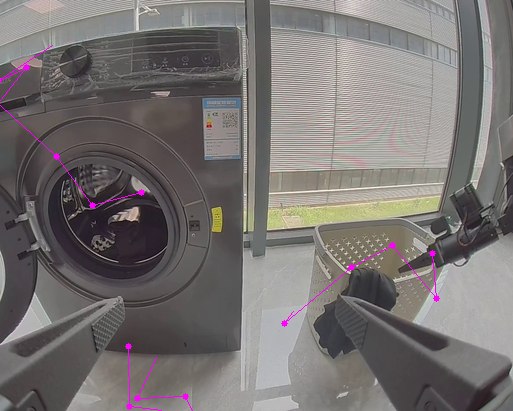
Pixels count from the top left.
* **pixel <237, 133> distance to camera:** 40 cm
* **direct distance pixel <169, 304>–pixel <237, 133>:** 44 cm
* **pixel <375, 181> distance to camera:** 128 cm
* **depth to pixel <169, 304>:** 52 cm
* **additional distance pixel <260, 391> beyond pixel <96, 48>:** 26 cm
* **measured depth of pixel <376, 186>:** 130 cm
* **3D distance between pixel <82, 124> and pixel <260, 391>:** 78 cm
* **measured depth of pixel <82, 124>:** 33 cm
